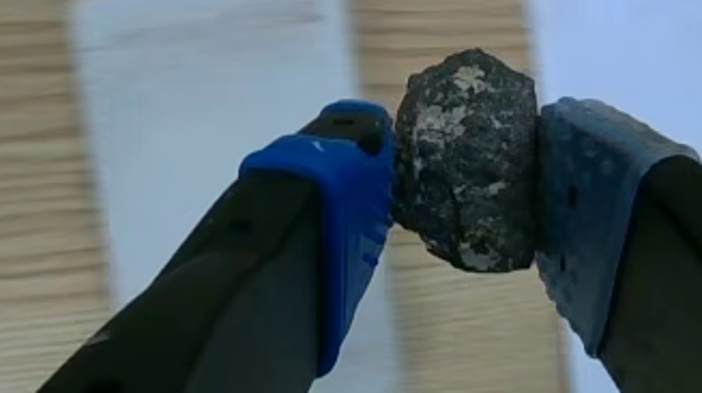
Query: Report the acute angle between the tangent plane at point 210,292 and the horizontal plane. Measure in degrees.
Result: 64°
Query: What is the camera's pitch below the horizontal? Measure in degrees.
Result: 85°
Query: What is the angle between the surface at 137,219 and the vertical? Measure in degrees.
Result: 89°
